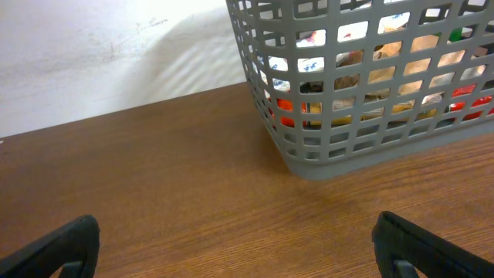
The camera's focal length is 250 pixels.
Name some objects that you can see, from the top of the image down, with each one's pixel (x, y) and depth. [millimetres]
1. gray plastic basket: [417, 30]; 208 mm
2. snack package: [467, 89]; 282 mm

